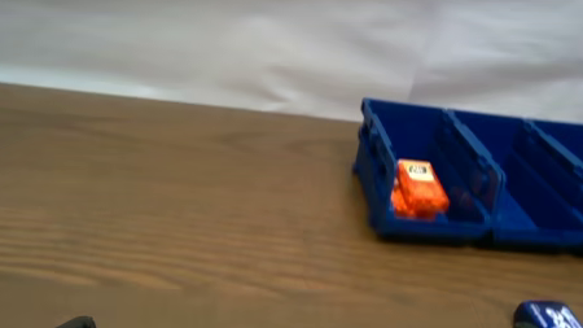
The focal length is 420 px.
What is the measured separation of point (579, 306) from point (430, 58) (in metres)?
0.370

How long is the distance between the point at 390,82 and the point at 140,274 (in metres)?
0.443

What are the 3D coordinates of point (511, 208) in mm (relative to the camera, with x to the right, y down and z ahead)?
(249, 50, 469)

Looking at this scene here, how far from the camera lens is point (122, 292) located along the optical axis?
1.003 feet

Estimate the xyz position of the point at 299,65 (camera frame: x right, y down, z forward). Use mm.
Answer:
(12, -139, 605)

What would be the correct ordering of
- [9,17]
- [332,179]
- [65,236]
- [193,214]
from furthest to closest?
[9,17] → [332,179] → [193,214] → [65,236]

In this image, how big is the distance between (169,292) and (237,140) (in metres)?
0.258

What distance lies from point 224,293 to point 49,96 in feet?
1.375

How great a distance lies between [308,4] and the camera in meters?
0.569

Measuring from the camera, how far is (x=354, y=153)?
1.818 feet

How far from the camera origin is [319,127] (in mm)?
608

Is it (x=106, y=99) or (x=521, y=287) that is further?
(x=106, y=99)

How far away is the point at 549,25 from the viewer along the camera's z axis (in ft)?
1.908

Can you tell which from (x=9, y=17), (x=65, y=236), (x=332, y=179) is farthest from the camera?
(x=9, y=17)

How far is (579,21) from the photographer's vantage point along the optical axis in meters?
0.580

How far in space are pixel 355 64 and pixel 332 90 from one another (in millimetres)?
49

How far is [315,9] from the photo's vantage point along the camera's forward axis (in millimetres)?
572

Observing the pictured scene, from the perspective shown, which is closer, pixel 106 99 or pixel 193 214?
pixel 193 214

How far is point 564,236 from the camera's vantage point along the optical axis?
1.287 ft

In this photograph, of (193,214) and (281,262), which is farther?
(193,214)

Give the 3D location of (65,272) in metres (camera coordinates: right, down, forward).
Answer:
(-0.172, 0.083, 0.314)

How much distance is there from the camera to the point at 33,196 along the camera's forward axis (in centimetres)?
38.7

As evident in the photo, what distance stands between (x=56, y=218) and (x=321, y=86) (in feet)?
1.284
